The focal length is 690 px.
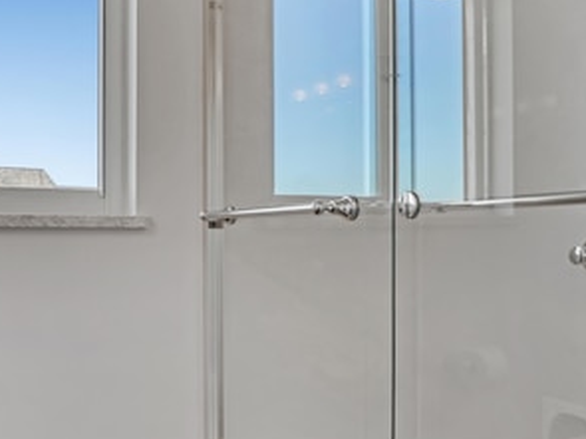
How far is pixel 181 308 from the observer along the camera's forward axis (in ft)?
6.48

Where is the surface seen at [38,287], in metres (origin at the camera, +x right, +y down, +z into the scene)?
(-0.65, 0.17, 1.77)

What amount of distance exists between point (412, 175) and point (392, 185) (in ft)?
0.18

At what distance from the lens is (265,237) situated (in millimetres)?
1829

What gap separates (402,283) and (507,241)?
31 cm

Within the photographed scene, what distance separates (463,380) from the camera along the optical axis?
1822 mm

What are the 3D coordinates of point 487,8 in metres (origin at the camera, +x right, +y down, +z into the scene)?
(0.49, -0.53, 1.74)

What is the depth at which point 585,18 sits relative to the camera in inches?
64.2

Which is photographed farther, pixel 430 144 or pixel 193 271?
pixel 193 271

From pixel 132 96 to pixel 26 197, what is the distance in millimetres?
397

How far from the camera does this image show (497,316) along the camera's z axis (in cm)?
179

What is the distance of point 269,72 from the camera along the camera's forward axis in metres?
1.85

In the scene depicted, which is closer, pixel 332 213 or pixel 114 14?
pixel 332 213

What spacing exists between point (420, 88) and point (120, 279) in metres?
0.93

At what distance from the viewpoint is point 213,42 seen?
1.99 metres

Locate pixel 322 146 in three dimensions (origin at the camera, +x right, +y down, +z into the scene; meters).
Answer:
(0.07, -0.18, 1.69)

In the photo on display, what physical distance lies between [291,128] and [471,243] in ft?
1.79

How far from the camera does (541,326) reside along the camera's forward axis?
1712 millimetres

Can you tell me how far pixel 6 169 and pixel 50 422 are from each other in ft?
2.19

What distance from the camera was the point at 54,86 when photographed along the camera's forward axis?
1.90 m

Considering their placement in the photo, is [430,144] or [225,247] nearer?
[430,144]
